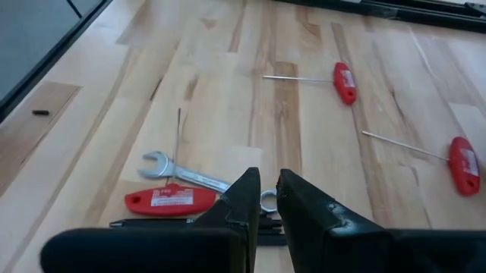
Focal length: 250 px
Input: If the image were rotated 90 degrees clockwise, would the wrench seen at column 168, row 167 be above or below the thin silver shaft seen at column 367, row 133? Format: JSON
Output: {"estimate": "above"}
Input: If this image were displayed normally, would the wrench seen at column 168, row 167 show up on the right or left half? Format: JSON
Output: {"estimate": "left"}
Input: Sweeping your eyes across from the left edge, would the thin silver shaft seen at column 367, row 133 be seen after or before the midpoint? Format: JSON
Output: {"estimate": "after"}
